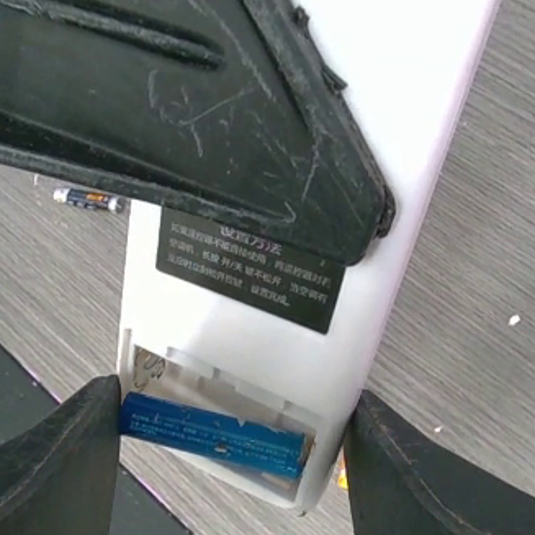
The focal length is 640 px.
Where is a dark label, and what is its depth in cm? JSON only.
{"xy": [288, 283], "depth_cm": 11.7}
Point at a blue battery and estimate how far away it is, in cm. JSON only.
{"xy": [184, 427], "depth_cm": 13.7}
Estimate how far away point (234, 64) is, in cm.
9.2
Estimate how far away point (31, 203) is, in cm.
38.1
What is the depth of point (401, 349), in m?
0.31
